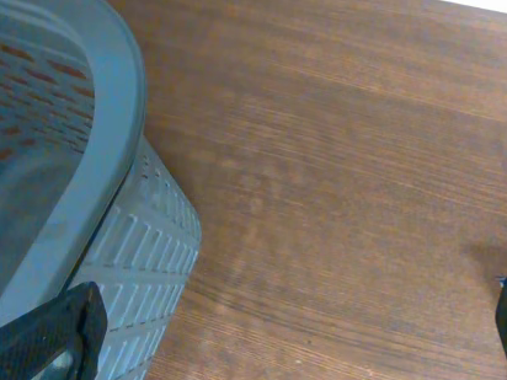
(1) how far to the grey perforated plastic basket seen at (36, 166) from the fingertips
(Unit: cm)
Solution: It measures 42.9 cm.
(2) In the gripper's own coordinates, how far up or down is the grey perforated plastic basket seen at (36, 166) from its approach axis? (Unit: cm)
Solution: Move 11.7 cm down.
